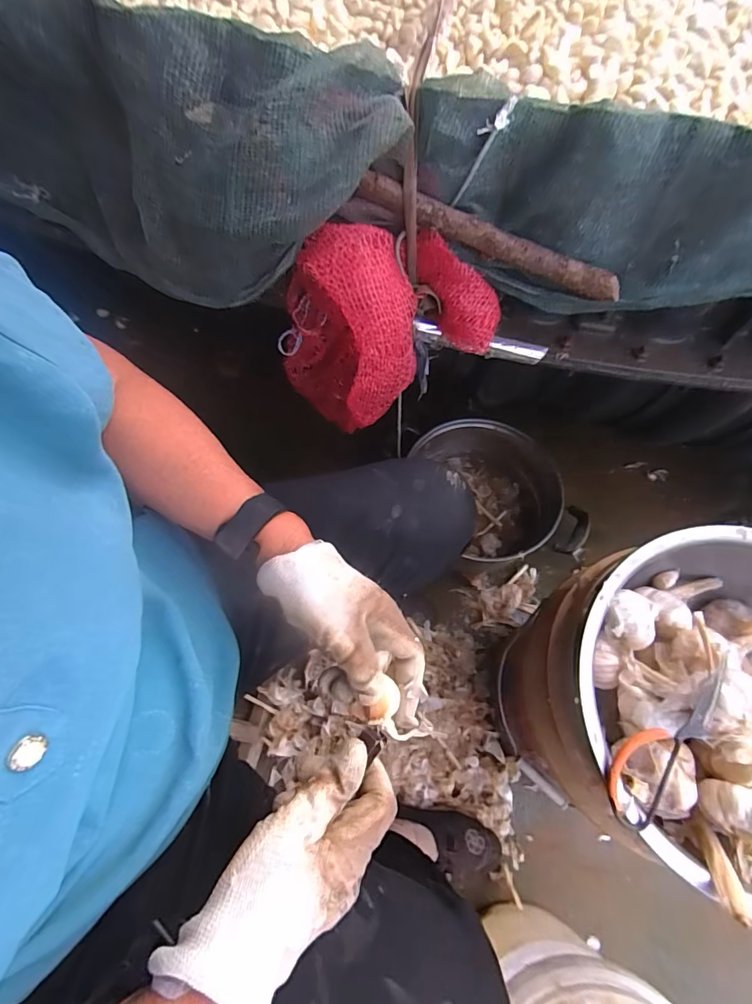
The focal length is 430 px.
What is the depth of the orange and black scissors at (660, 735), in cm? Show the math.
Edges: (724, 657), (625, 825)
Actual size across the view: about 16.4 cm
Size in the image = sqrt((724 - 625)^2 + (825 - 657)^2) = 195 px
Depth = focal length * actual size / size in the image = 430 * 16.4 / 195 = 36.2 cm
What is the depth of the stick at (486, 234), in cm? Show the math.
Edges: (359, 183), (620, 296)
Actual size across the view: about 27.5 cm
Size in the image = sqrt((620 - 359)^2 + (296 - 183)^2) = 284 px
Depth = focal length * actual size / size in the image = 430 * 27.5 / 284 = 41.6 cm
